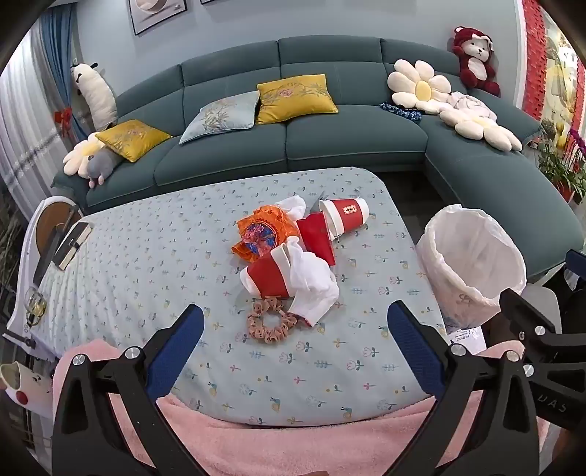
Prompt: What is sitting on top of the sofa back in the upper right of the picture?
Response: A dark red and white plush toy

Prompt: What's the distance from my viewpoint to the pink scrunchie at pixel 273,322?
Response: ~33.9 centimeters.

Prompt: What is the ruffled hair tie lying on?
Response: The ruffled hair tie is lying on the patterned cloth covering the table.

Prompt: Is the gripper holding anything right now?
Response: No, the gripper's jaws are open and nothing is held between them.

